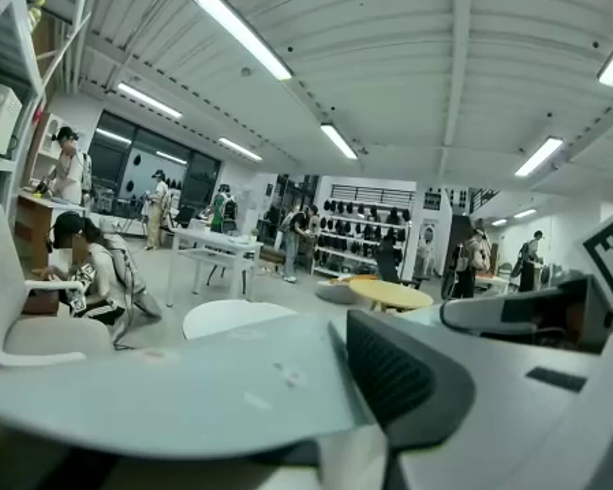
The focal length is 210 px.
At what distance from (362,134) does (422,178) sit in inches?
73.68

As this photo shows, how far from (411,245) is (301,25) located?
4225 mm

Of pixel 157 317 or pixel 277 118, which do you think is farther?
pixel 277 118

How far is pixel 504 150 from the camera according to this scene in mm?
2199

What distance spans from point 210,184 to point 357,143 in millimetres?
3599

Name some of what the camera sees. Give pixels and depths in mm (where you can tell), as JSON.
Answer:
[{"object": "sheet", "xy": [169, 392]}, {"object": "white table", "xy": [230, 315], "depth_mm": 785}]

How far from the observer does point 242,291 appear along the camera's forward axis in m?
2.839

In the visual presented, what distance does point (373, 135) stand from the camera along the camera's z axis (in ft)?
10.396

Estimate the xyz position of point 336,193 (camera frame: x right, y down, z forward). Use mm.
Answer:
(772, -1347, 5167)

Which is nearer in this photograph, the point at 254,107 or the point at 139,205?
the point at 254,107

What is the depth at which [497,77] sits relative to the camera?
1.086 m

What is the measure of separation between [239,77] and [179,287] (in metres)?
2.912

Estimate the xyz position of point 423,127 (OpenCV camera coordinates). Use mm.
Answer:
(1767, -1758, 2478)

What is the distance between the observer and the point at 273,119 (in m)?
3.371

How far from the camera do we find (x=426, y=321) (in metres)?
0.168

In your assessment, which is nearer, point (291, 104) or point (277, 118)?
point (291, 104)

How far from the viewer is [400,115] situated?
2368 millimetres

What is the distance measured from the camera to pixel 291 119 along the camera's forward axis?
3.243 meters
